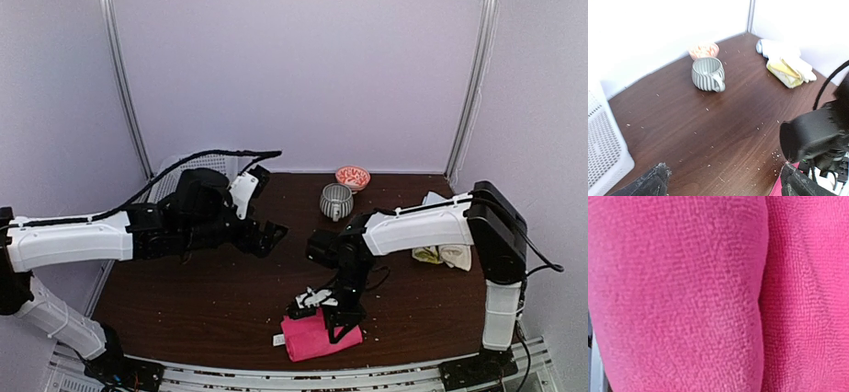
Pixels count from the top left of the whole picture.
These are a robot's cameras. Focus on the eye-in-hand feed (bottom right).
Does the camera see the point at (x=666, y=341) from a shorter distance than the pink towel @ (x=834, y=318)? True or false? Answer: True
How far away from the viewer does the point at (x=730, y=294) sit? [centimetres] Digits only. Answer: 6.4
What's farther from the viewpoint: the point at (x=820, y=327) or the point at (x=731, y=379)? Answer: point at (x=820, y=327)
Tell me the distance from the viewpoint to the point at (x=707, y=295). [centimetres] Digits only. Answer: 6.3
